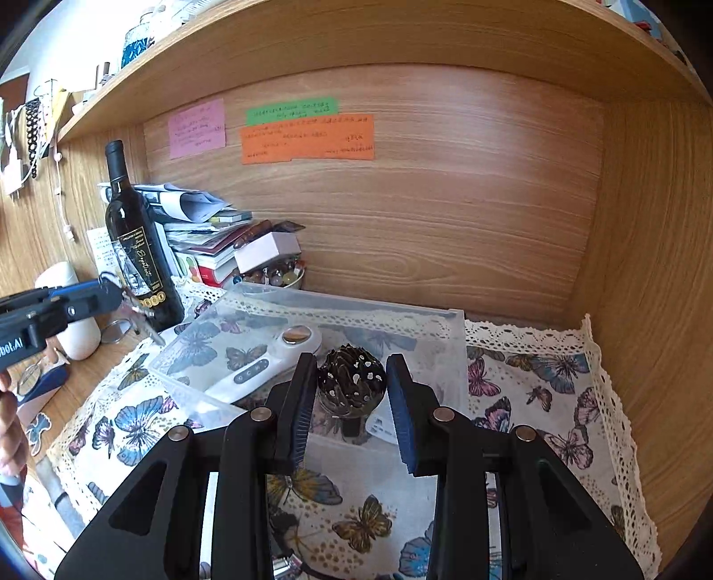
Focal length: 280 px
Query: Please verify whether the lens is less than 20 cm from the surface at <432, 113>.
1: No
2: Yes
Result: 1: No
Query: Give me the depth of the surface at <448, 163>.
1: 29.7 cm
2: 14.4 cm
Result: 1: 29.7 cm
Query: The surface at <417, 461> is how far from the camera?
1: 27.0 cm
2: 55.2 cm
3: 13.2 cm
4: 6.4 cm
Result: 4: 6.4 cm
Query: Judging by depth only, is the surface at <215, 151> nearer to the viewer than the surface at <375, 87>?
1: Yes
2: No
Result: 2: No
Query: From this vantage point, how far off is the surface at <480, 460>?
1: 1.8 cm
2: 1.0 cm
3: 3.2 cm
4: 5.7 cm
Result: 4: 5.7 cm
